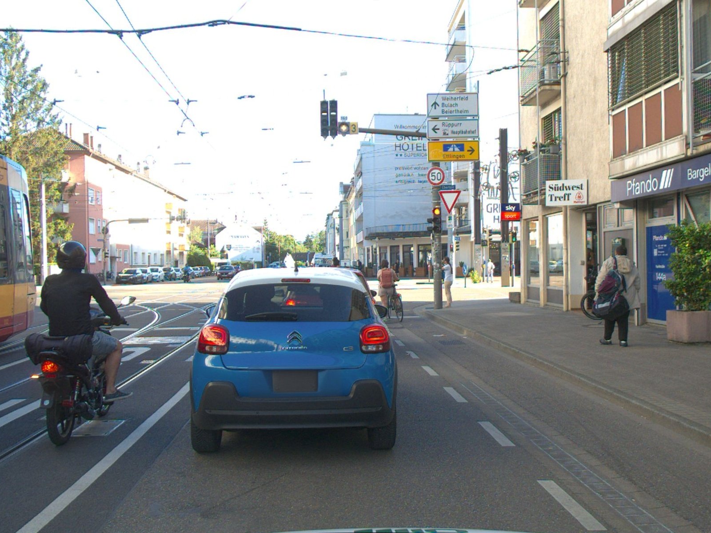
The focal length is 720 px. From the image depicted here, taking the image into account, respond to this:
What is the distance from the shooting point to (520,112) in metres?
23.1

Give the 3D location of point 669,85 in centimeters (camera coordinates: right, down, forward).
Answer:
(542, -297, 1222)

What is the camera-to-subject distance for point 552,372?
395 inches

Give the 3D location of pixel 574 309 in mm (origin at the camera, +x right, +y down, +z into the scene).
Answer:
(5744, 1087, 18658)

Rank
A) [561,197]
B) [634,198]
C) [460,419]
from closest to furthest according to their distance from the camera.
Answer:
[460,419] < [634,198] < [561,197]

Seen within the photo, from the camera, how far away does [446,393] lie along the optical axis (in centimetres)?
867

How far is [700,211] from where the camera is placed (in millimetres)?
12516

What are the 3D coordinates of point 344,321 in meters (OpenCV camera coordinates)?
(-0.09, 0.42, 5.72)

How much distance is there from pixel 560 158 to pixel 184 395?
532 inches

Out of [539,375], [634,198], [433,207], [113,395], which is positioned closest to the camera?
[113,395]

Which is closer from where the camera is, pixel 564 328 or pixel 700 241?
pixel 700 241

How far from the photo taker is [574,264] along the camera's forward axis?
61.6 feet

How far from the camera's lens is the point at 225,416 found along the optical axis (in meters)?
5.48

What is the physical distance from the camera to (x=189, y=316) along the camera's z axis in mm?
20761

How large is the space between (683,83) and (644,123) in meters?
1.51

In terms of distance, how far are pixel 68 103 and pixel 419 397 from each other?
44.7 feet

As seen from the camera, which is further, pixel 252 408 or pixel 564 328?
pixel 564 328

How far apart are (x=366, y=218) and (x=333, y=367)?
226ft

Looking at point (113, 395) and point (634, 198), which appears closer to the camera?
point (113, 395)

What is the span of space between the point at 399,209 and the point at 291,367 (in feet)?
226

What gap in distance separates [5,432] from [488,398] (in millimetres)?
5106

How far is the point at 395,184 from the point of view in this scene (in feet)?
243

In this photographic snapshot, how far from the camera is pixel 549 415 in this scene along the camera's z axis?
7.35m
